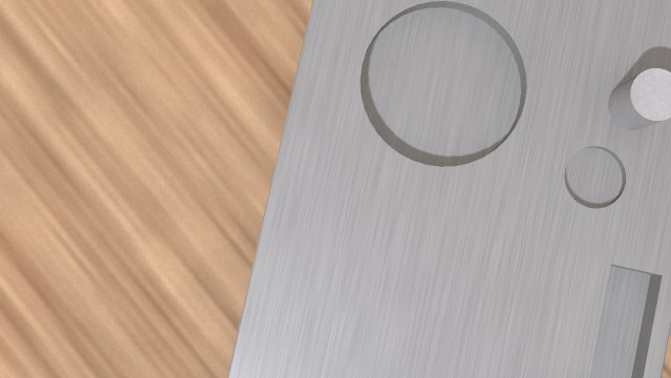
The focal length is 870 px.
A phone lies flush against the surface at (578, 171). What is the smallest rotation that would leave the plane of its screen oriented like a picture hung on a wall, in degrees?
90 deg

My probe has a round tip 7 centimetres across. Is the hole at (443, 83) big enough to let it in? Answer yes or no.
no

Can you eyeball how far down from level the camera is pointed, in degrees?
85 deg

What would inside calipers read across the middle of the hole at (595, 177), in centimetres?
2 centimetres

